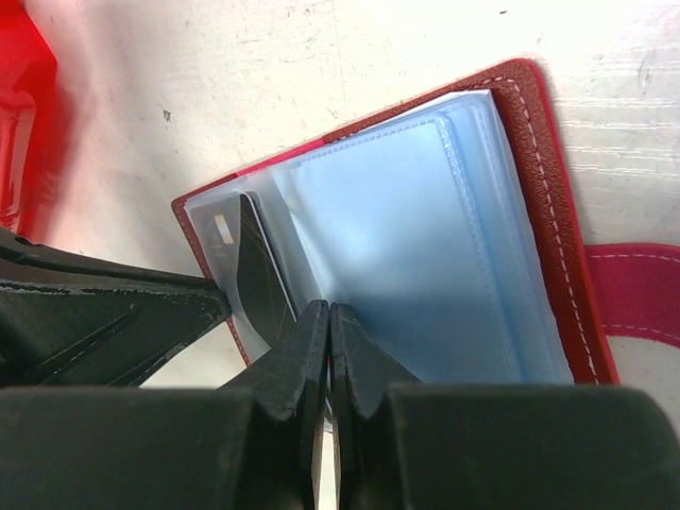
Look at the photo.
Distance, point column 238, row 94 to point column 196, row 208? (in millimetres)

58 millimetres

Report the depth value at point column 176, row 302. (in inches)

7.2 inches

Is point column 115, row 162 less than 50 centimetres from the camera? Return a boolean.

true

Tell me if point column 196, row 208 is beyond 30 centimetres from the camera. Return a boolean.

false

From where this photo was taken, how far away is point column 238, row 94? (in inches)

5.8 inches

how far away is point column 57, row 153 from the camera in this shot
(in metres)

0.270 metres

